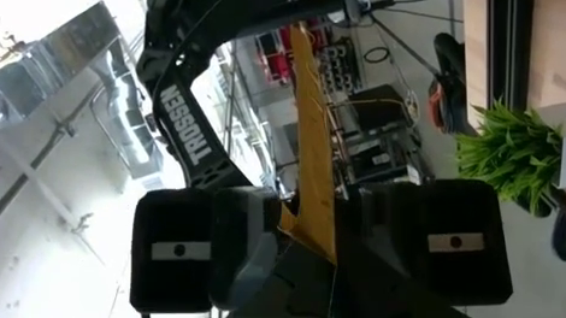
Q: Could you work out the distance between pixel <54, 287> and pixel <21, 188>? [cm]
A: 76.8 centimetres
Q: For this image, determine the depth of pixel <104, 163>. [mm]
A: 3851 millimetres
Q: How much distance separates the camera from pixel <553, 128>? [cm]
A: 37.4 centimetres
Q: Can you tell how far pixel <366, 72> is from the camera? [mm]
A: 5099 millimetres
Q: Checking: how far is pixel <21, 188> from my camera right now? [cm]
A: 289.1 centimetres
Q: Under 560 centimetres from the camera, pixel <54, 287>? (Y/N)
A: Y
